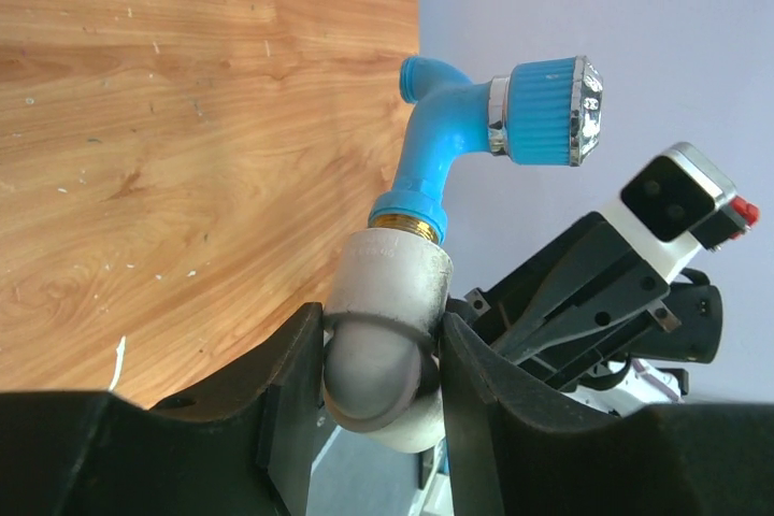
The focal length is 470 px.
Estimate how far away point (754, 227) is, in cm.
63.5
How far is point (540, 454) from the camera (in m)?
0.046
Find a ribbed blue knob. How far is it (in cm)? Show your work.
Pixel: (554, 86)
Edge pixels: (553, 60), (553, 163)
Apparent span = 163 - 60 = 103 px
Real span: about 3.5 cm
Depth = focal length * real span / apparent span = 470 * 3.5 / 103 = 16.0 cm
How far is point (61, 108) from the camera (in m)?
0.212
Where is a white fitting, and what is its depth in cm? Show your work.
Pixel: (392, 278)
Edge pixels: (381, 441), (390, 229)
Apparent span = sqrt((390 - 381)^2 + (441 - 229)^2) = 212 px
Real span: about 6.4 cm
Depth = focal length * real span / apparent span = 470 * 6.4 / 212 = 14.2 cm
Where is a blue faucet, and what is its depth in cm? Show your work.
Pixel: (521, 117)
Edge pixels: (402, 150), (591, 148)
Apparent span = sqrt((591 - 402)^2 + (150 - 148)^2) = 189 px
Real span: about 6.6 cm
Depth = focal length * real span / apparent span = 470 * 6.6 / 189 = 16.4 cm
